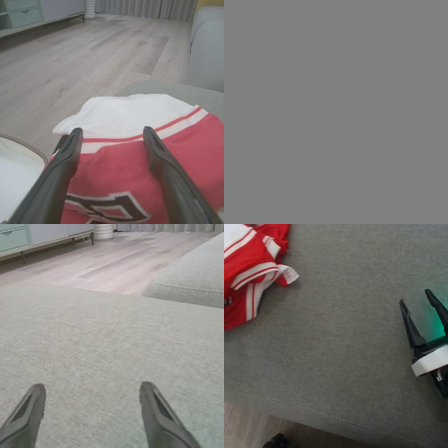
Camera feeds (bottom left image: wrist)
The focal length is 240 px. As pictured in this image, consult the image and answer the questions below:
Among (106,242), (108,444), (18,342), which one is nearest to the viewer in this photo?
(108,444)

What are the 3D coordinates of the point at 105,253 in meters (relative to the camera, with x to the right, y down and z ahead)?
(-0.076, -0.829, 2.558)

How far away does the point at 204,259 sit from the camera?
1.747ft

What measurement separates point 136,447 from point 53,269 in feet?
7.280

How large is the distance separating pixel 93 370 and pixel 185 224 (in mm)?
3791

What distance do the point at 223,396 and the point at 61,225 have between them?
282.6 centimetres

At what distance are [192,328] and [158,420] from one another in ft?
0.497

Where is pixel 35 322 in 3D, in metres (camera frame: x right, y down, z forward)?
(-0.081, -0.014, 0.248)

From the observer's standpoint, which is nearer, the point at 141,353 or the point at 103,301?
the point at 141,353

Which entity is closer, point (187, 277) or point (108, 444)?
point (108, 444)

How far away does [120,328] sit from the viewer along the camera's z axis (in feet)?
0.736

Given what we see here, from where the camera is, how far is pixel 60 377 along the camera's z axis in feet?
0.520

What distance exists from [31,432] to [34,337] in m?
0.149

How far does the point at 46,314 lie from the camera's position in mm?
271

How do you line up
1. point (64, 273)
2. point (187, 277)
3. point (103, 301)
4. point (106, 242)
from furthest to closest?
1. point (106, 242)
2. point (64, 273)
3. point (187, 277)
4. point (103, 301)

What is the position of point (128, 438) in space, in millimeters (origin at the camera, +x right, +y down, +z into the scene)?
(8, 50, 111)

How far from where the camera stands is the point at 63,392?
0.143 metres

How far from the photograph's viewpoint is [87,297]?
33.3 cm

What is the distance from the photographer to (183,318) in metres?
0.243

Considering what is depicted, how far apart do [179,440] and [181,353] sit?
109 millimetres

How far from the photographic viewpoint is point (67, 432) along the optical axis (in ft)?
0.381

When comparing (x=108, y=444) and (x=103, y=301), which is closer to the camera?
(x=108, y=444)

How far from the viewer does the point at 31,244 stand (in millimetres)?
2356
